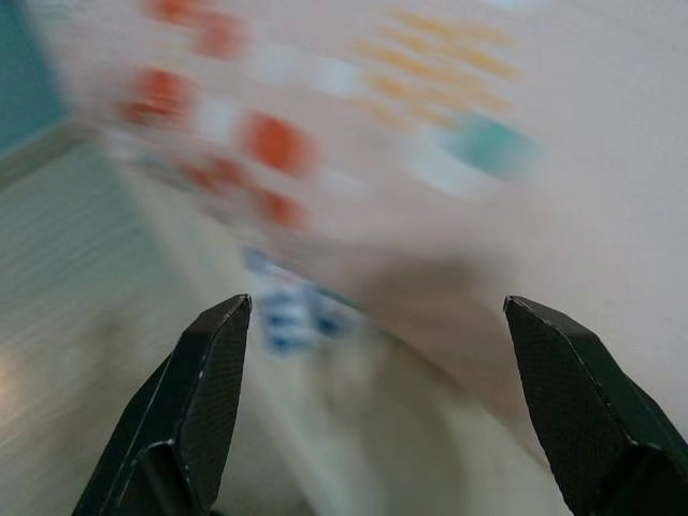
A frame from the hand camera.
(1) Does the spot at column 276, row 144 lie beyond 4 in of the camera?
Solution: Yes.
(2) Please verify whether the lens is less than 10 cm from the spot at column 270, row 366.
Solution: No.
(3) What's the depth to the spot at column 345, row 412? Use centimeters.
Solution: Approximately 24.1 cm.
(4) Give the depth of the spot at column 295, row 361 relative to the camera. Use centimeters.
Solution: Approximately 25.7 cm.
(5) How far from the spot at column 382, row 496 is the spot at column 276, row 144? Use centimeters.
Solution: Approximately 18.1 cm.
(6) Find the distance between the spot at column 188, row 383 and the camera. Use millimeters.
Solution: Approximately 75 mm.
